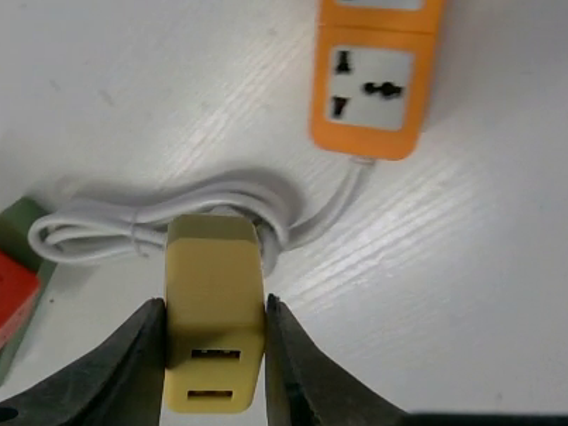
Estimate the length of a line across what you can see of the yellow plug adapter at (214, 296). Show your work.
Actual size ≈ 5.8 cm
Edge pixels: (214, 215), (214, 414)
Size in pixels = 414 - 215 = 199 px
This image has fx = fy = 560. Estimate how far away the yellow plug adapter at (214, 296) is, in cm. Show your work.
Distance from the camera = focal length × actual size / size in pixels = 560 × 5.8 / 199 = 16.3 cm
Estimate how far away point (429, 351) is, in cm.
32.7
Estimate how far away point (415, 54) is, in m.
0.22
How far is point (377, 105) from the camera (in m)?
0.24
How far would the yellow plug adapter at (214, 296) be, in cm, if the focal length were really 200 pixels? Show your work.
Distance from the camera = focal length × actual size / size in pixels = 200 × 5.8 / 199 = 5.8 cm
